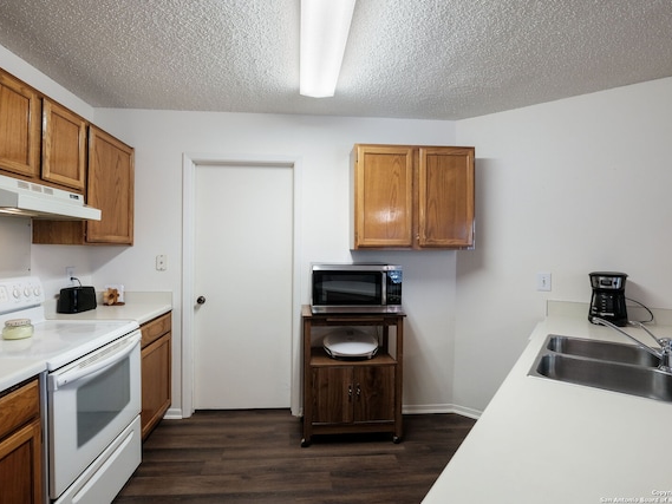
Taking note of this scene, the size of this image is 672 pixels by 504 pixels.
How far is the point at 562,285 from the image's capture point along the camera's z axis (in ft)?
7.21

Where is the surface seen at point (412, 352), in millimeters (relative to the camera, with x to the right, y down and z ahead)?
(613, 809, 2536)

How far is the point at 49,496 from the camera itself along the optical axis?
3.78 feet

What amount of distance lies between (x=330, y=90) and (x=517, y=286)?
189 cm

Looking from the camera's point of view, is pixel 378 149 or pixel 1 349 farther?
pixel 378 149

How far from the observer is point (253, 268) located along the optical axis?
2482 millimetres

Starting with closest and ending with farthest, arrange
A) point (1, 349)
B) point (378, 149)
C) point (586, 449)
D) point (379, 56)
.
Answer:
point (586, 449) → point (1, 349) → point (379, 56) → point (378, 149)

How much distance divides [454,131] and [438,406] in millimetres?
2218

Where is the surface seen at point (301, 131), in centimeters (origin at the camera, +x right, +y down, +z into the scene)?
(-27, -95, 243)

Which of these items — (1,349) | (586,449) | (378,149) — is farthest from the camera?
(378,149)

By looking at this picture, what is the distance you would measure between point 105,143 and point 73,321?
3.75 feet

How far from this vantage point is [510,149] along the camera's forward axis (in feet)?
7.71

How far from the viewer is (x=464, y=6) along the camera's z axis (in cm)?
136

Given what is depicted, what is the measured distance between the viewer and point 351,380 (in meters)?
2.07

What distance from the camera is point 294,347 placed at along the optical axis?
2.48 m

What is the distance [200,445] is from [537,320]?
2475 millimetres

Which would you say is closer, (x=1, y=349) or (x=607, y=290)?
(x=1, y=349)

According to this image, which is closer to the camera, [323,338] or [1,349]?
[1,349]

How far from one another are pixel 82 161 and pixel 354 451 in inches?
96.8

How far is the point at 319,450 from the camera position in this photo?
2.01m

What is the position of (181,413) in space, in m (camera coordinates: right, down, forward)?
(-1.19, 1.24, 2.34)

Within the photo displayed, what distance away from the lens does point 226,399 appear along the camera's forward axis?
97.2 inches

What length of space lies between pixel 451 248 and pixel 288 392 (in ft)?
5.57
